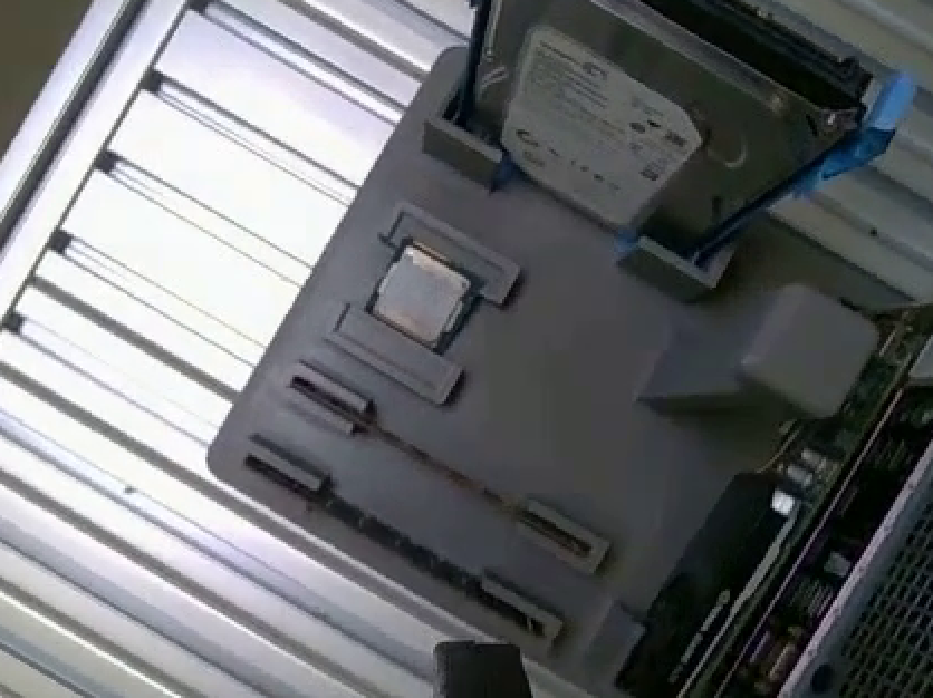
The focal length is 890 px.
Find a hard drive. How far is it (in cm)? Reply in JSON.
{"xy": [659, 103], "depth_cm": 24.9}
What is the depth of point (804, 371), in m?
0.229
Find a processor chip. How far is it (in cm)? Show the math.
Position in the image: (420, 297)
Edge pixels: (387, 274), (461, 320)
Size in pixels = sqrt((461 - 387)^2 + (320 - 274)^2) = 87 px
Real size ≈ 3.5 cm
Depth = focal length * real size / size in pixels = 890 * 3.5 / 87 = 35.8 cm
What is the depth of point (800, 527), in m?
0.292
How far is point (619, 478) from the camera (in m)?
0.365
